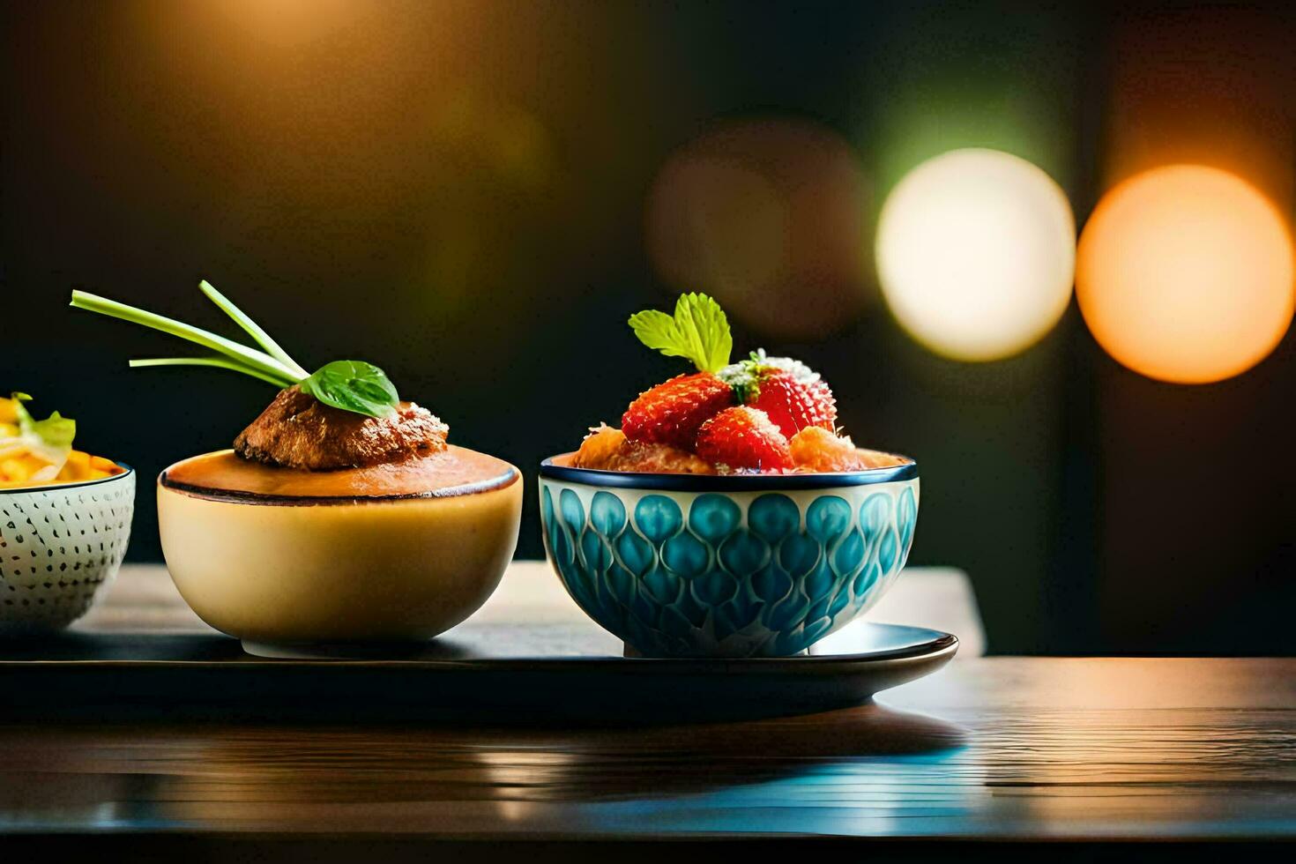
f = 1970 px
| bigger one among the browned crust located at 336,434 and the dark blue bowl rim located at 727,480 | dark blue bowl rim |
| true-size winner the blue patterned bowl located at 725,552 vs the red strawberry located at 783,392 | blue patterned bowl |
| the garnish sprig located at 256,363 max extent (mm) | 111 |
